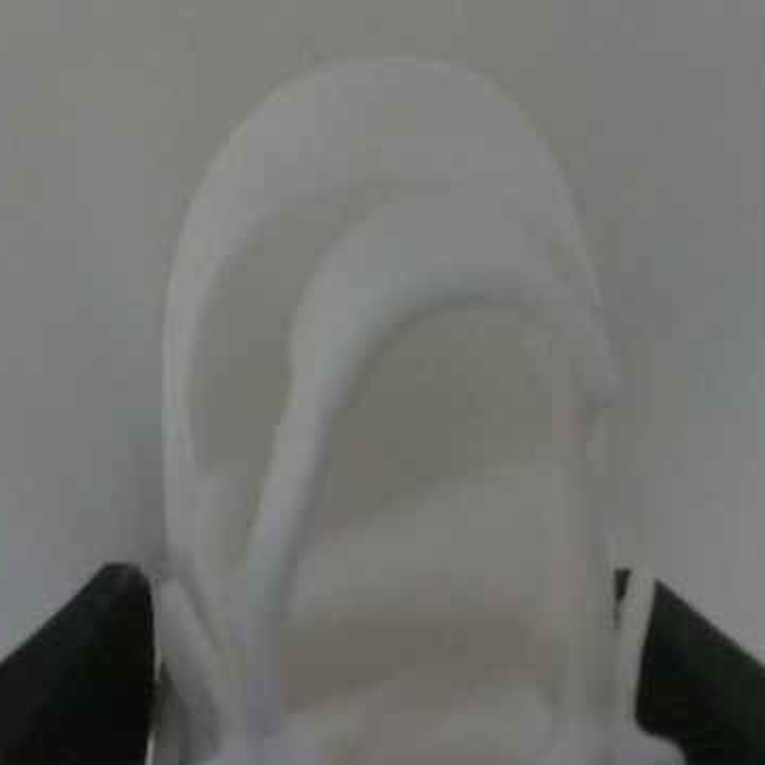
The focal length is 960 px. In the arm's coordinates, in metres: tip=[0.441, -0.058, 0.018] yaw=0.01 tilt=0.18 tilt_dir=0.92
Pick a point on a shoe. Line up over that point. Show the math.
Shoe: at (377, 319)
Where the gripper would land: (353, 627)
Error right in the image ≈ 0.003 m
Error up in the image ≈ 0.040 m
Image right, in the arm's axes = (cos(yaw), sin(yaw)) = (cos(0.01), sin(0.01)) = (1.000, 0.010)
Image up, in the arm's axes = (-sin(yaw), cos(yaw)) = (-0.010, 1.000)
Move = error right · image right + error up · image up = 0.003 · (1.000, 0.010) + 0.040 · (-0.010, 1.000) = (0.003, 0.040) m
Target = tip + move = (0.441, -0.058) + (0.003, 0.040) = (0.444, -0.018) m
Distance to move = √(0.003² + 0.040²) = 0.040 m
Lined up before the move (within 0.02 m)? 0.040 ≥ 0.02, so no
